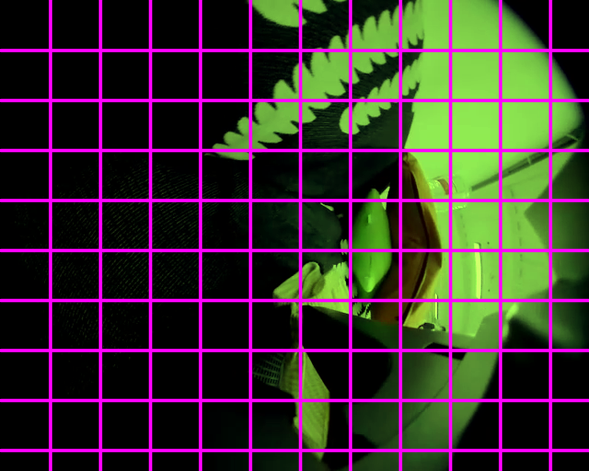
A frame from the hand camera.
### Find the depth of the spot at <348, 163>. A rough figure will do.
196 millimeters

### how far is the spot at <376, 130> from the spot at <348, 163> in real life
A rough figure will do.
65 millimeters

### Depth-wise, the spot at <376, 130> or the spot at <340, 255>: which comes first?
The spot at <376, 130>

